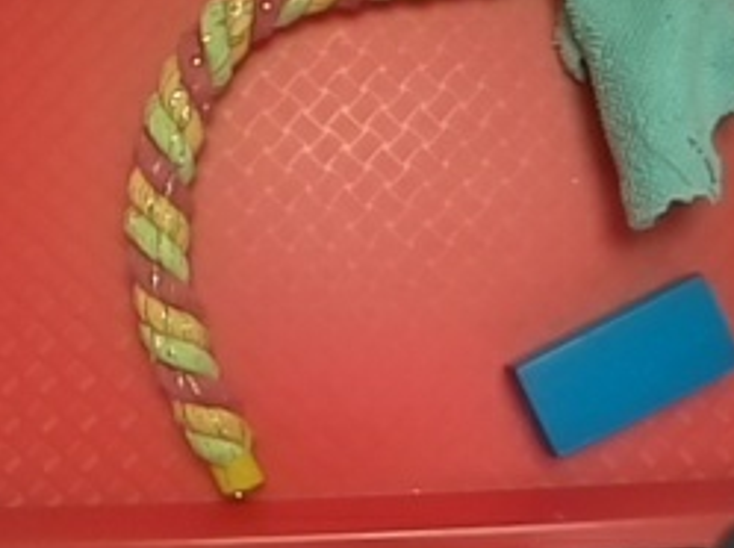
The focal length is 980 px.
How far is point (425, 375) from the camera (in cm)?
28.9
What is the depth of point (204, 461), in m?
0.284
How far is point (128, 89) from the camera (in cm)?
29.3
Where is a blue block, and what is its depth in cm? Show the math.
Pixel: (632, 360)
Edges: (532, 414), (727, 316)
Size in pixels = √((727 − 532)² + (414 − 316)²) = 218 px
Actual size ≈ 6.3 cm
Distance from the camera = focal length × actual size ÷ size in pixels = 980 × 6.3 ÷ 218 = 28.3 cm
